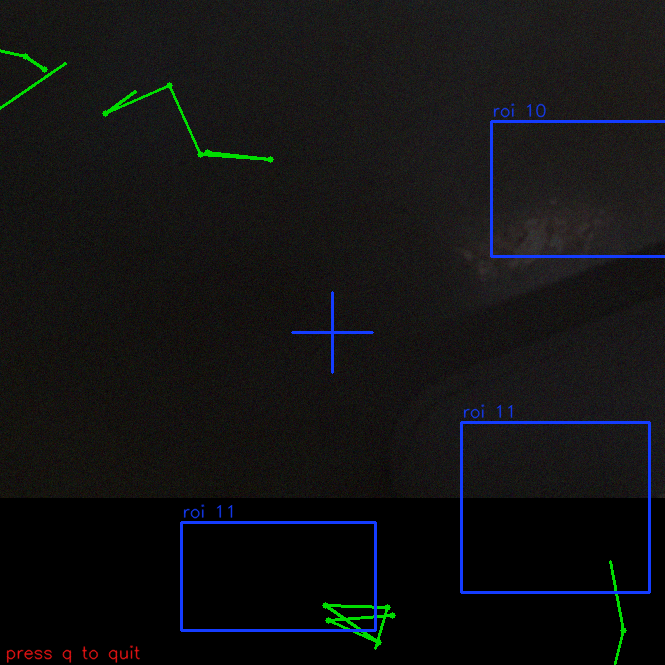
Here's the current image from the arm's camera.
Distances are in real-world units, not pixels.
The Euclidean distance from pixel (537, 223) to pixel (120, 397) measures 40 millimetres.
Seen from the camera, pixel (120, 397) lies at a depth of 84 millimetres.
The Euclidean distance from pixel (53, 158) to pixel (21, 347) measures 15 millimetres.
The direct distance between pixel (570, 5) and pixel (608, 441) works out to 38 millimetres.
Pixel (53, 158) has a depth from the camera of 77 millimetres.
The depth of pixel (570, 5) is 86 millimetres.
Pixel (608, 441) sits 82 millimetres from the camera.
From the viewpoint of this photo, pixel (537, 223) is 91 millimetres away.
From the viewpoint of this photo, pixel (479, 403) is 86 millimetres away.
